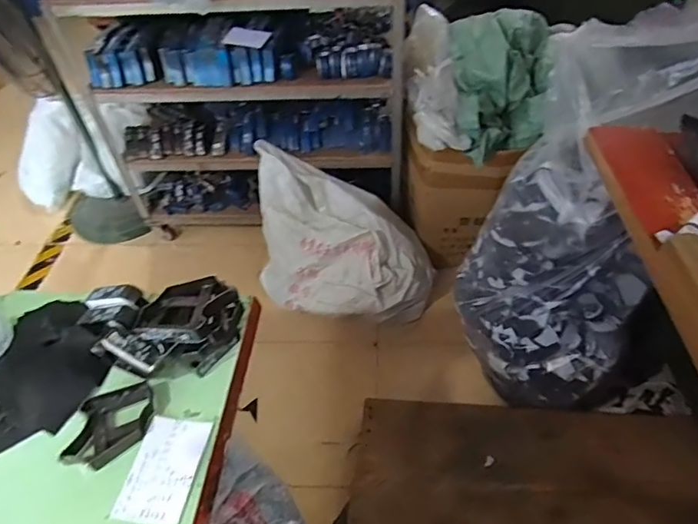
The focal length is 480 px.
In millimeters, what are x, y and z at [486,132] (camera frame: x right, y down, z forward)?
(411, -387, 1428)

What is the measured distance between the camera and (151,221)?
6.814ft

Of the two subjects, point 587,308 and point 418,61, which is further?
point 418,61

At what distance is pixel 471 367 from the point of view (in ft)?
5.798

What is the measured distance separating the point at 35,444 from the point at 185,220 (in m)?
1.395

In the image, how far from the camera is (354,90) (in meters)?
1.562

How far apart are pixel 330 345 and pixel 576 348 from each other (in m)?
0.845

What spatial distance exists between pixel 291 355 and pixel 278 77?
0.942 m

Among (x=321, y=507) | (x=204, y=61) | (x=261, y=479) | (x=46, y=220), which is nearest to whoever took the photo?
(x=261, y=479)

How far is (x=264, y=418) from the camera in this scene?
1636 millimetres

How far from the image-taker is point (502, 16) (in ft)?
4.597

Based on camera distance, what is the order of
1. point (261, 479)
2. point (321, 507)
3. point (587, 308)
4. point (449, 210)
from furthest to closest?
point (449, 210), point (321, 507), point (587, 308), point (261, 479)

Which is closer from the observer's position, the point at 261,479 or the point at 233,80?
the point at 261,479

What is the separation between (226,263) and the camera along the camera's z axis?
2.165 m

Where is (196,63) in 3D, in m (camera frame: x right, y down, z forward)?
(-0.486, -0.636, 1.562)

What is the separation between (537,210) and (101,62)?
1.402 m

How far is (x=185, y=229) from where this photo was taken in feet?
7.134

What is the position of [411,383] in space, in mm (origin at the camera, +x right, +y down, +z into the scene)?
(233, 445, 1787)

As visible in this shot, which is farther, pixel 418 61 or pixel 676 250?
pixel 418 61

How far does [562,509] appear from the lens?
124.6cm

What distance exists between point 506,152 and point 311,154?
28.58 inches

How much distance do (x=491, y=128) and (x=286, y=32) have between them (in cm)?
76.6

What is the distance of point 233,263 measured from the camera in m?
2.159
